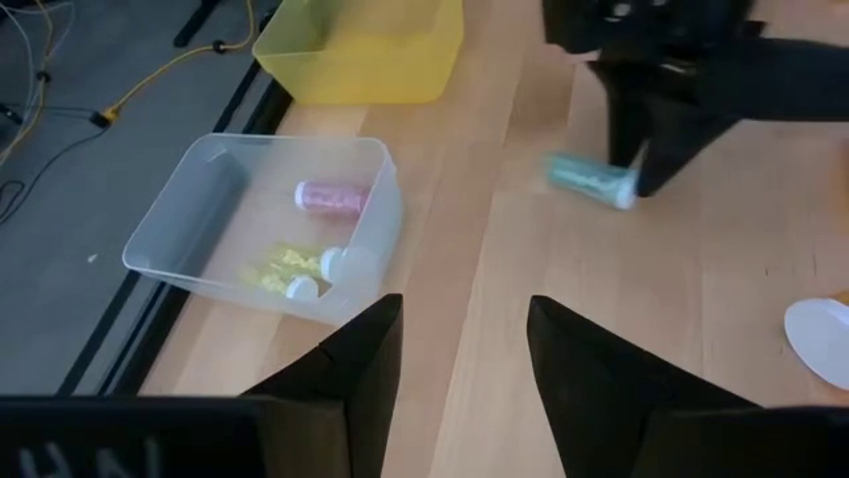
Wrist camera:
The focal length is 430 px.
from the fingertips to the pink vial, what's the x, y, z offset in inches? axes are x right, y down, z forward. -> [-3.8, -2.2, 9.6]
